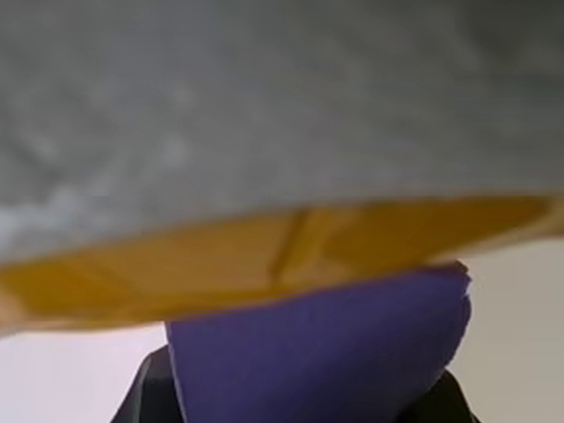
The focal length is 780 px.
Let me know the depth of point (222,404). It's about 0.067 m away.
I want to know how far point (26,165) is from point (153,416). Roughly 0.027 m in a straight line.
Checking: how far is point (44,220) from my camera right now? Approximately 0.061 m.
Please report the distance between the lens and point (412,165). It's roughly 0.060 m from the lens.
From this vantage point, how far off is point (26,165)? Estimated at 0.057 m.
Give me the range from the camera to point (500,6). Close to 0.053 m.
